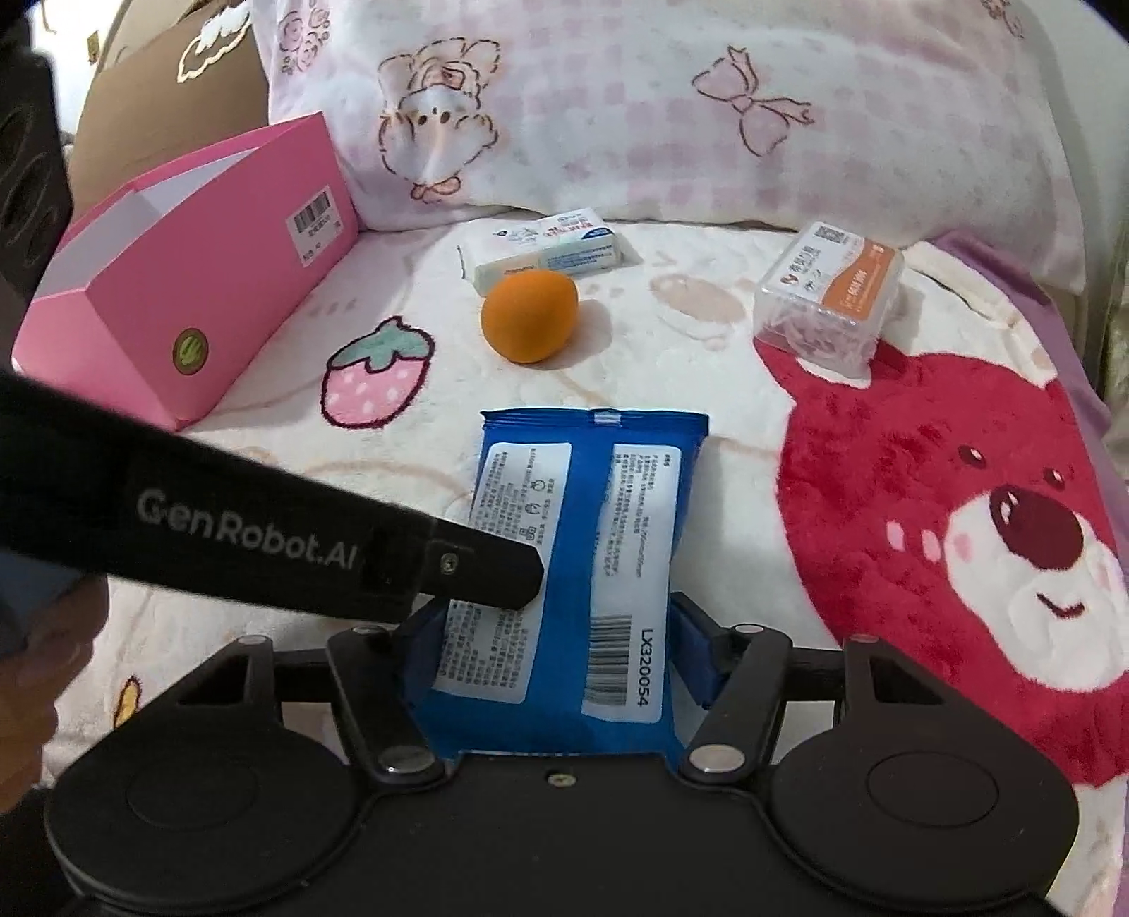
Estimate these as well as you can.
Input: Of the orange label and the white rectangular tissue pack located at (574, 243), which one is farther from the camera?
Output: Of the white rectangular tissue pack located at (574, 243) and the orange label, the one farther from the camera is the white rectangular tissue pack.
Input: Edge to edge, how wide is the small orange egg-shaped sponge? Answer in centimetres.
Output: The small orange egg-shaped sponge has a width of 4.3 cm.
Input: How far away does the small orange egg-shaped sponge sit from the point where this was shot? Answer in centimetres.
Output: Measured from the camera, the small orange egg-shaped sponge is 21.5 cm away.
